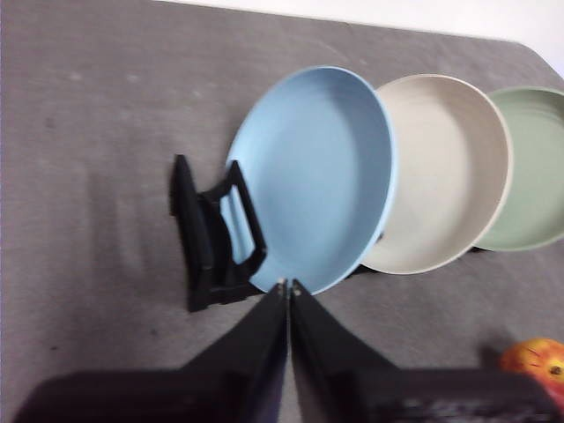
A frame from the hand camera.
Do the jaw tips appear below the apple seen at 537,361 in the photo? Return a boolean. False
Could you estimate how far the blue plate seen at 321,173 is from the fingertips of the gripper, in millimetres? ~243 millimetres
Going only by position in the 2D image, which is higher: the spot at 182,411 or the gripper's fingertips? The gripper's fingertips
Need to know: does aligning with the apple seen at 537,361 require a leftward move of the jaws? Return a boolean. False
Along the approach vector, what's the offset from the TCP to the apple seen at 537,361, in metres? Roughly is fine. ~0.19 metres
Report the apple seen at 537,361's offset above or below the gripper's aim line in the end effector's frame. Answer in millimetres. 190 millimetres down
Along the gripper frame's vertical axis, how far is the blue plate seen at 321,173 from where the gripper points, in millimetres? 23 millimetres down
